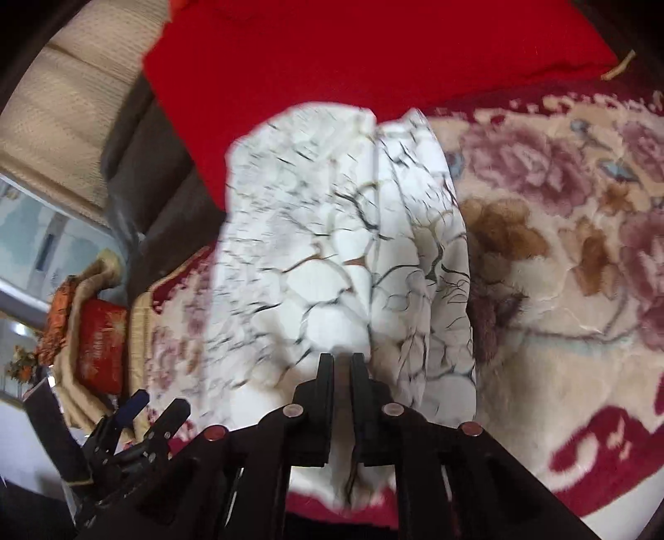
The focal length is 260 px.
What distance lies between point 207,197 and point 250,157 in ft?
0.918

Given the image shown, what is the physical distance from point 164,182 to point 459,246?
68.2cm

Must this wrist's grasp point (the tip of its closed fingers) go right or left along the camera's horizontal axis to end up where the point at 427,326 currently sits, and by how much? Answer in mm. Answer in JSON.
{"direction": "right", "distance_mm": 48}

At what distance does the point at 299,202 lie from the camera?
0.198 m

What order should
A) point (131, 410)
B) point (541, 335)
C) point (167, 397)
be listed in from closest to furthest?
point (541, 335) → point (131, 410) → point (167, 397)

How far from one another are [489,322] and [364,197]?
0.381 feet

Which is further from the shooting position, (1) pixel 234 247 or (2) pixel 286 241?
(1) pixel 234 247

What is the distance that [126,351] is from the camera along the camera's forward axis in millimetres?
596

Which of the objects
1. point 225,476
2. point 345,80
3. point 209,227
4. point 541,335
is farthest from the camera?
point 209,227

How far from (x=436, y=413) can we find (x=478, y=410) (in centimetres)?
3.8

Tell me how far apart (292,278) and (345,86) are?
1.102 feet

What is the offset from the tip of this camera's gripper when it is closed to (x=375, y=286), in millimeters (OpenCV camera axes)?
(21, -40, 11)

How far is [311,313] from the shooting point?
147mm

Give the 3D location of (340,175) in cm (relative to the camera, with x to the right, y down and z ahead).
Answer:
(0.3, -8.7, 17.6)

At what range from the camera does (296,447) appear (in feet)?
0.225

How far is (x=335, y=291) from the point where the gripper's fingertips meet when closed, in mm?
40

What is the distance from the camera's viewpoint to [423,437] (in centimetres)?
6.4

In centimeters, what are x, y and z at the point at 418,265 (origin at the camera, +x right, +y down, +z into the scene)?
(4.7, -1.5, 13.9)

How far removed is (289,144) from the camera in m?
0.205

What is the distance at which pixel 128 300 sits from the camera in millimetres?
682

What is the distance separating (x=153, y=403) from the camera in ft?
1.493

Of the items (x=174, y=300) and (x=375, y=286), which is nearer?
(x=375, y=286)

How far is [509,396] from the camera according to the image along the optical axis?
119 millimetres

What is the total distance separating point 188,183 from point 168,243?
0.207 meters

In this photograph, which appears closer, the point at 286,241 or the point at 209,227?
the point at 286,241

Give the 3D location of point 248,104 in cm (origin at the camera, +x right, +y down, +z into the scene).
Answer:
(-15.4, -32.7, 33.7)

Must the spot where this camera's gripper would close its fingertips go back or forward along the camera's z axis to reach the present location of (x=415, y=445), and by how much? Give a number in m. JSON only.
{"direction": "back", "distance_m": 0.068}
